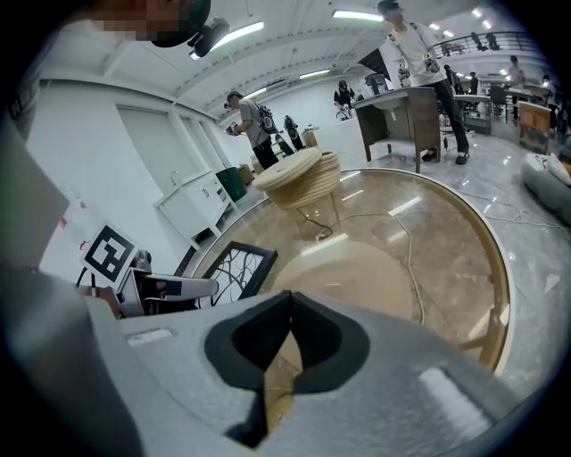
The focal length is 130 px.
> How far does point (x=290, y=179) lie from the point of view of this shot? Reply in plain English.
Its depth is about 0.253m.
> How far does point (x=185, y=161) lie from the point of view of this shot? Reply in plain English.
Its depth is about 2.214m.
> How far does point (x=258, y=195) lie from the point of view of this shot? Reply in plain English.
Its depth is about 2.353m.
